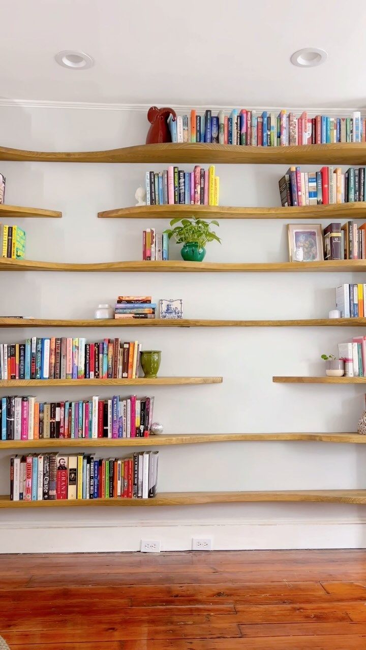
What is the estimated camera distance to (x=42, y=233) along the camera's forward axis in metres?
3.05

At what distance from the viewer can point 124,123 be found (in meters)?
3.11

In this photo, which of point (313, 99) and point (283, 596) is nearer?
point (283, 596)

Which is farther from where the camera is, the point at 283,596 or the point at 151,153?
the point at 151,153

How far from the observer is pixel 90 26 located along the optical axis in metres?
2.35

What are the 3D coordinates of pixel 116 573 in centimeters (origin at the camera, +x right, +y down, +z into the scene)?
(-35, 132, 259)

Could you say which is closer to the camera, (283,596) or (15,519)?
(283,596)

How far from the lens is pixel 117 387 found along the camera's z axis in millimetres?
3014

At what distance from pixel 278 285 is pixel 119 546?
186 centimetres

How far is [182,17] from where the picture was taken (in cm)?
228

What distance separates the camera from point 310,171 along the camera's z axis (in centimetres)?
315

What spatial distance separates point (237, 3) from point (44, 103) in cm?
141

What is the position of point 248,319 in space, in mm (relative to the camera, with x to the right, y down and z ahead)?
(413, -37, 3064)

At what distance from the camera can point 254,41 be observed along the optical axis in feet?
8.08

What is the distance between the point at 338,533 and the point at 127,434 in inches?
55.9

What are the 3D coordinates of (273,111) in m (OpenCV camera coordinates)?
(0.58, -1.37, 3.14)

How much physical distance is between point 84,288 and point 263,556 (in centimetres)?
192

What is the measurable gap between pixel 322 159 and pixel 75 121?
157 centimetres

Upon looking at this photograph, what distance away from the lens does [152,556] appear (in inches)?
111

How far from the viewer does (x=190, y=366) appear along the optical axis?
3035 millimetres

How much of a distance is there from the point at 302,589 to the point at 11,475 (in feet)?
5.43
